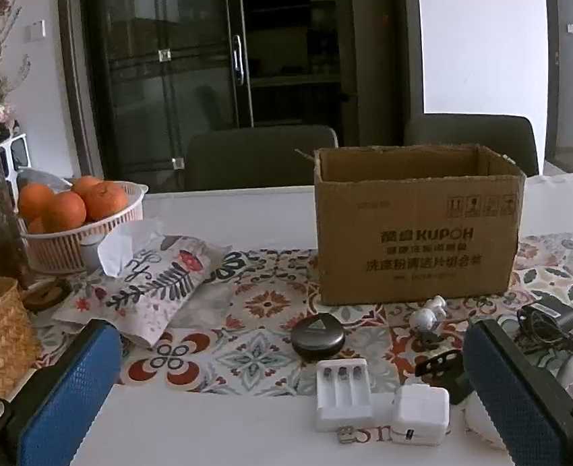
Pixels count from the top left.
- distance from camera to the spot at (398,115)?
- 1.80 m.
- Is the spot at (522,23) nearer the camera than the spot at (50,306) is?
- nope
- How far does the spot at (221,254) lie from the point of view of this shot?
- I'd estimate 0.57 m.
